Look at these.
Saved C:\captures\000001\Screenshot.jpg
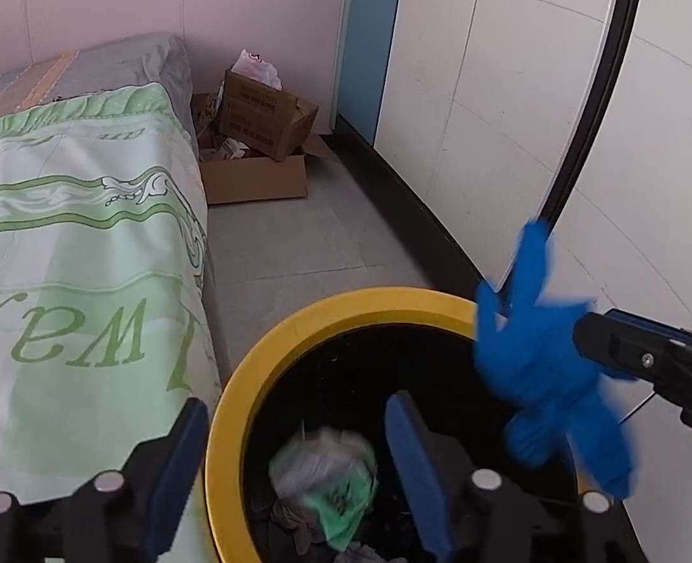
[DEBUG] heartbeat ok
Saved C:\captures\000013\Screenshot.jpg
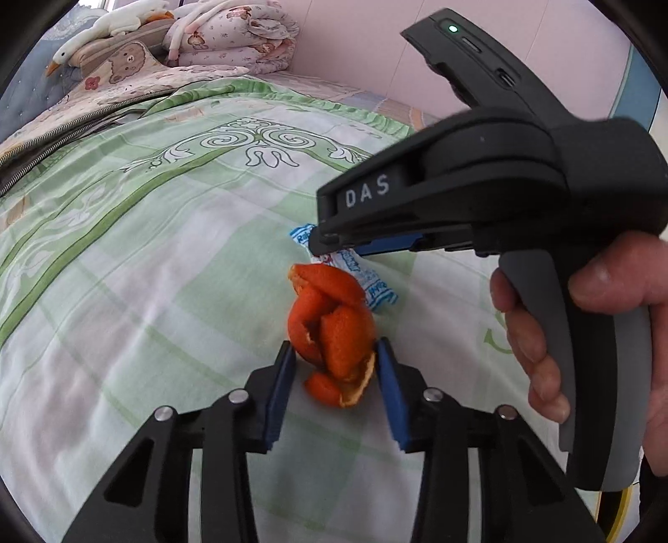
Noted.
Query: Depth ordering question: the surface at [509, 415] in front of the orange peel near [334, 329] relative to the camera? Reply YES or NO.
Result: YES
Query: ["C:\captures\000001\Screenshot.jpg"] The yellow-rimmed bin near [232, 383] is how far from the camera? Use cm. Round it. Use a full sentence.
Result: The estimated depth of the yellow-rimmed bin near [232, 383] from the camera is 22 cm.
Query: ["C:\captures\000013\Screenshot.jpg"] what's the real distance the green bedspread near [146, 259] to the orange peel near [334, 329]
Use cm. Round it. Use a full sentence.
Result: The distance separating the green bedspread near [146, 259] and the orange peel near [334, 329] is roughly 13 cm.
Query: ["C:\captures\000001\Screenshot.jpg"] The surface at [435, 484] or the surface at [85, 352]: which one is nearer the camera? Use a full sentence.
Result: Weighing the surface at [435, 484] against the surface at [85, 352] for camera distance, the nearer is the surface at [435, 484].
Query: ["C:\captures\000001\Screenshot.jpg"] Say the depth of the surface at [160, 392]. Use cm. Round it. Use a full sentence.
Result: From where the picture was taken, the surface at [160, 392] is about 20 cm away.
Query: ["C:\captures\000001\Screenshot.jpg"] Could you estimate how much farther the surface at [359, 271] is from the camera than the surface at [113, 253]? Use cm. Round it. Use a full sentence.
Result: Measured from the camera, the surface at [359, 271] sits behind the surface at [113, 253] by 87 cm.
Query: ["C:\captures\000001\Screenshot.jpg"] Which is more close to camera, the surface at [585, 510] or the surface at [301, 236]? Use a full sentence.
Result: Measured from the camera, the closer of the surface at [585, 510] and the surface at [301, 236] is the surface at [585, 510].
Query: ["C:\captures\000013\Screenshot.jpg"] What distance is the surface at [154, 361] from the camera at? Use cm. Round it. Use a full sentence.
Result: The distance between the lens and the surface at [154, 361] is 10 cm.
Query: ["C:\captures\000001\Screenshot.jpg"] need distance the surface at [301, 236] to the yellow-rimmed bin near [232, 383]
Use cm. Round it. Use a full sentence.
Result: The Euclidean distance from the surface at [301, 236] to the yellow-rimmed bin near [232, 383] measures 104 cm.
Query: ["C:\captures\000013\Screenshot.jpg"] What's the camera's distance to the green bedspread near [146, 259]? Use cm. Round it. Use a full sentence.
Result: The range from the camera to the green bedspread near [146, 259] is 13 cm.
